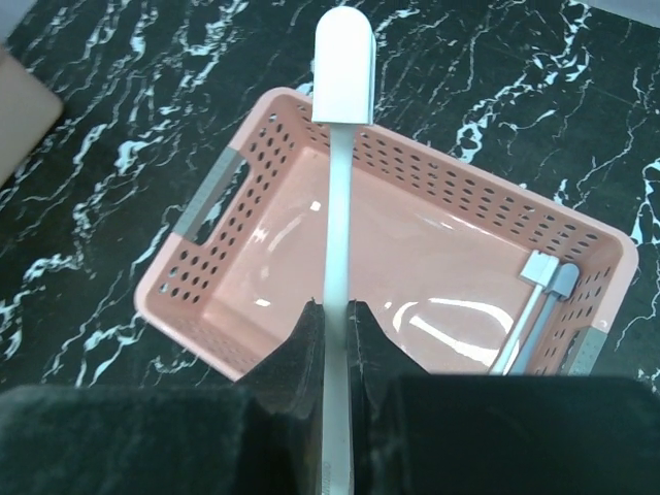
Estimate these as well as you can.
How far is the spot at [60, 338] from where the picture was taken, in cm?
Maybe 43.7 cm.
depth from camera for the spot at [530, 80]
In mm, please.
It's about 409 mm away.
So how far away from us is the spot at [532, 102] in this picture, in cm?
About 40.3 cm.
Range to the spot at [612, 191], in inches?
14.4 in from the camera.
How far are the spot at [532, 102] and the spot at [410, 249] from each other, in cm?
~17.8 cm
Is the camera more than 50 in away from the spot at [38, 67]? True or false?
False
